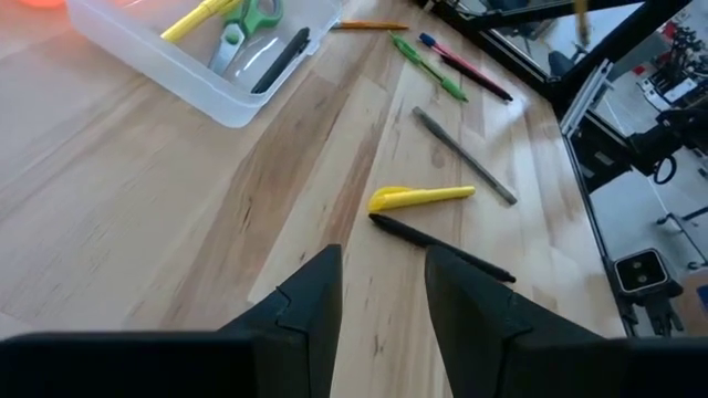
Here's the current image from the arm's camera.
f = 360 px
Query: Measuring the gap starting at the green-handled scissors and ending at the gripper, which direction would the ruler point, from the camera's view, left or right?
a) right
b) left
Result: a
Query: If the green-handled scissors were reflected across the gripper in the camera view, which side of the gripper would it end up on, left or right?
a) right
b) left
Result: a
